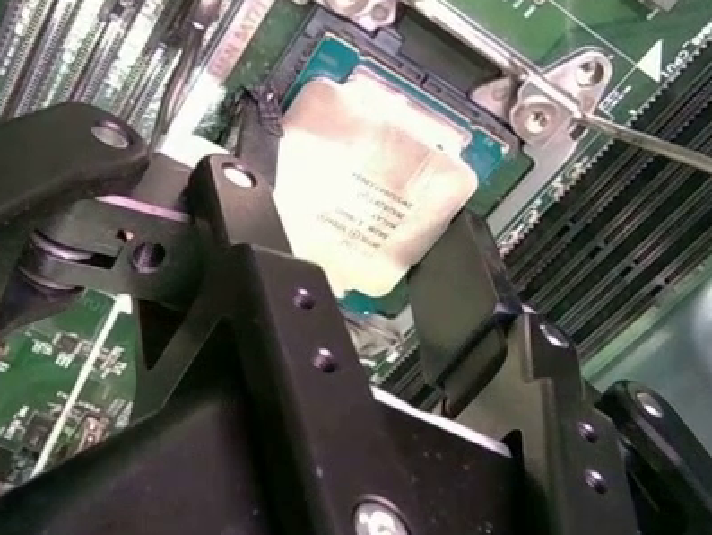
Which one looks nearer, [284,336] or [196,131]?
[284,336]

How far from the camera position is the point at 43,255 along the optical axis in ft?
0.34

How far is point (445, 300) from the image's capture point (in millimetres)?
146

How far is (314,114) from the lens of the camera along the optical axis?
0.14 m

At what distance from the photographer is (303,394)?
2.94 inches

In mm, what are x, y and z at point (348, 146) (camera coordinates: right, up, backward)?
(-2, 25, -143)

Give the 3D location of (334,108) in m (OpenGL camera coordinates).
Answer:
(-0.004, 0.031, -0.139)

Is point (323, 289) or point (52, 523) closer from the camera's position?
point (52, 523)

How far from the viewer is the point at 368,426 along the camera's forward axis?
3.00 inches

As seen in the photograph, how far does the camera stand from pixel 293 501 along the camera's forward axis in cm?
6.7

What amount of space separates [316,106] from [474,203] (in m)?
0.04

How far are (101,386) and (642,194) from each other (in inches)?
5.73

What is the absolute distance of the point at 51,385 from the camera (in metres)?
0.19

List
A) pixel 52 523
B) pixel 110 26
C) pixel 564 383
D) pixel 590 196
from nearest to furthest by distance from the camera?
pixel 52 523, pixel 564 383, pixel 110 26, pixel 590 196

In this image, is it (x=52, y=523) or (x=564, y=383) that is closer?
(x=52, y=523)

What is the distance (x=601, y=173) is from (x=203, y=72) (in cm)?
8.9

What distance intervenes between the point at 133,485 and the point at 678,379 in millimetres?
150

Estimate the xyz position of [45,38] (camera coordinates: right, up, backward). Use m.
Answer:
(-0.060, 0.045, -0.132)

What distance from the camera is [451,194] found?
5.95 inches

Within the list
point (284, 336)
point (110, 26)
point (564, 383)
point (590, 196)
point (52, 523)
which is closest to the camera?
point (52, 523)

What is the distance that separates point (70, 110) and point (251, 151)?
0.108ft

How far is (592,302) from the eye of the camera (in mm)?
180
